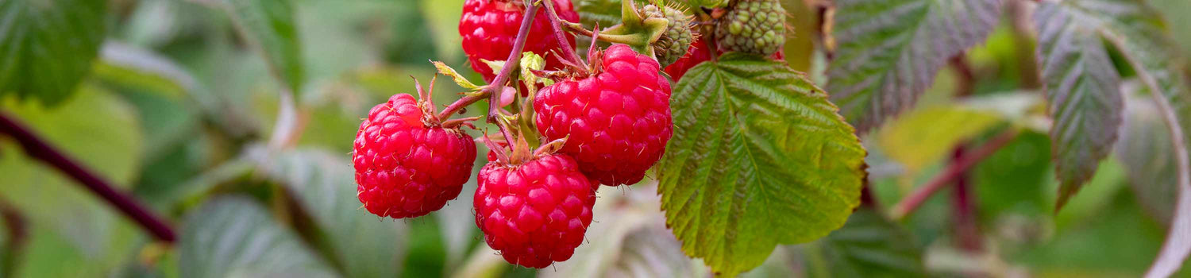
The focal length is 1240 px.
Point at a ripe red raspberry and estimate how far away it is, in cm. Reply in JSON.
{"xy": [610, 116], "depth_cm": 20.0}
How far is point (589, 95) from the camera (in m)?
0.20
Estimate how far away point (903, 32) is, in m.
0.23
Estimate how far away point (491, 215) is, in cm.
20.6
